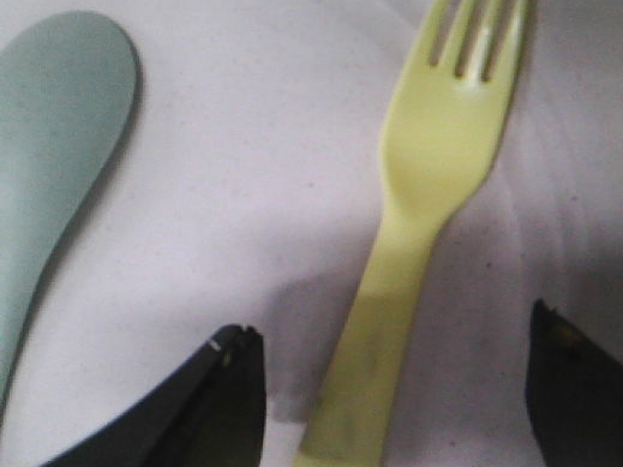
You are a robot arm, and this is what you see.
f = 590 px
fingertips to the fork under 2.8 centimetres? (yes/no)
no
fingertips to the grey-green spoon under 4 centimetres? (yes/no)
no
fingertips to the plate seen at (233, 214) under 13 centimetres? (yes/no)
yes
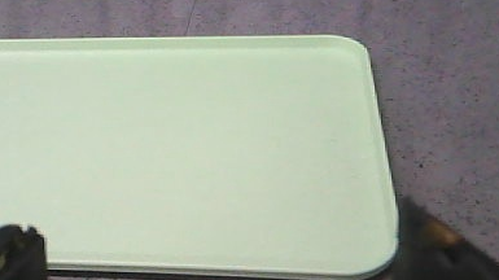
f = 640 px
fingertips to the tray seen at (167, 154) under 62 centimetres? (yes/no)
yes
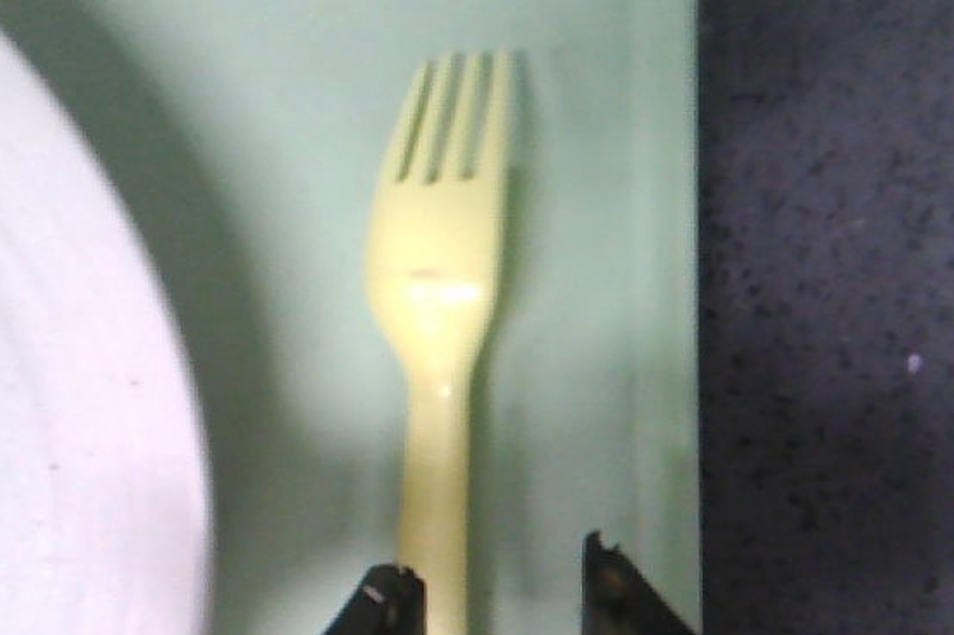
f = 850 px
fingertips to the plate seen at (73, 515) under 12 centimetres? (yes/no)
yes
